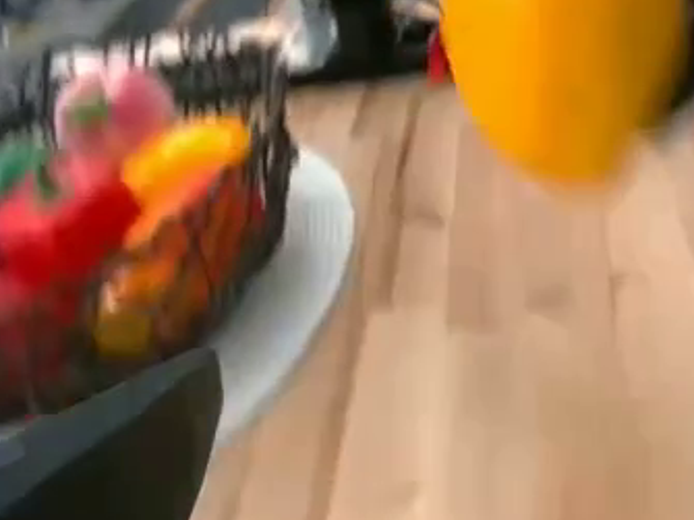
**Question:** i need the depth for the surface at (411, 434)
**Answer:** About 327 mm

**Question:** Distance of the surface at (83, 357) from the lens?
**Answer:** About 349 mm

**Question:** Please report the distance between the lens and the surface at (504, 471).
**Answer:** About 300 mm

